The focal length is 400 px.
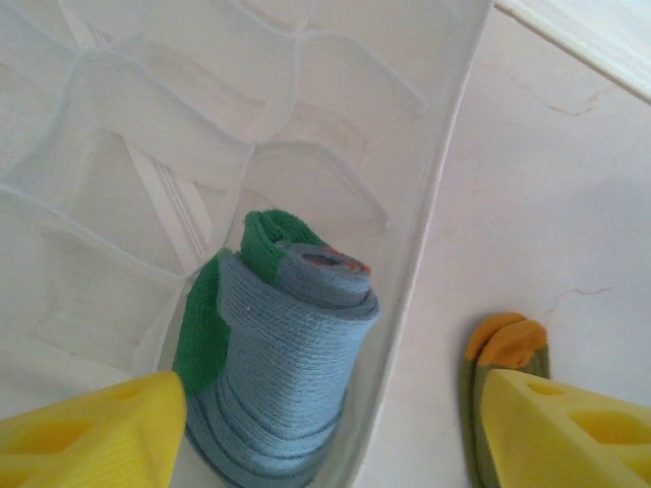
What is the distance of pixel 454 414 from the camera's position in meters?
0.289

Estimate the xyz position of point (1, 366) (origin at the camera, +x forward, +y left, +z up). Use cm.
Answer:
(20.1, 16.5, -6.2)

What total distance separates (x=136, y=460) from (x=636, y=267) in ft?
1.488

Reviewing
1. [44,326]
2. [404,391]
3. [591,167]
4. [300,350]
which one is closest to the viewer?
[300,350]

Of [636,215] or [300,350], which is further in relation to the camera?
[636,215]

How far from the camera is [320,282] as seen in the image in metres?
0.128

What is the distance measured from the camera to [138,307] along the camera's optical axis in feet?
0.741

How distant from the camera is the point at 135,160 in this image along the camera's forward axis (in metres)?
0.235

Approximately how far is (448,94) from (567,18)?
0.274m

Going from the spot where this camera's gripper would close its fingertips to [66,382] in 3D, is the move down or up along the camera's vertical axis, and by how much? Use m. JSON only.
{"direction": "down", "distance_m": 0.039}

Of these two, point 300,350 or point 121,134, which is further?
point 121,134

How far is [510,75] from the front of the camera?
0.356 meters

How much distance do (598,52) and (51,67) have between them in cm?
46.7

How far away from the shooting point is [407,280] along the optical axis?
0.171 m

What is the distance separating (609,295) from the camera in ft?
1.190

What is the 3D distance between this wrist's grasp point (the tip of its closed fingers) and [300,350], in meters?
0.033

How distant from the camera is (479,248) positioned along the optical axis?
31.8 cm

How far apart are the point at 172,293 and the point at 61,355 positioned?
2.49 inches

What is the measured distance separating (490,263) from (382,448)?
0.162 metres

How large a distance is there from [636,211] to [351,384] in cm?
38.5

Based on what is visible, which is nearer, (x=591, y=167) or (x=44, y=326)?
(x=44, y=326)

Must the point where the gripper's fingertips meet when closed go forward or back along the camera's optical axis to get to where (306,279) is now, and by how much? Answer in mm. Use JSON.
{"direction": "forward", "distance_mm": 34}

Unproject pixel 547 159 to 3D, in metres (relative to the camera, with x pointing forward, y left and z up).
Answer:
(0.359, -0.200, 0.076)

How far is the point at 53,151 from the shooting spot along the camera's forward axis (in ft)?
0.714

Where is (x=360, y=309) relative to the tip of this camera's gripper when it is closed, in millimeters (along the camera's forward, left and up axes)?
(44, -10, 12)

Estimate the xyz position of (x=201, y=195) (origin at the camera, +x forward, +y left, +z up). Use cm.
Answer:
(24.7, 7.7, 3.0)

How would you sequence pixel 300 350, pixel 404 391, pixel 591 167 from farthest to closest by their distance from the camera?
pixel 591 167, pixel 404 391, pixel 300 350
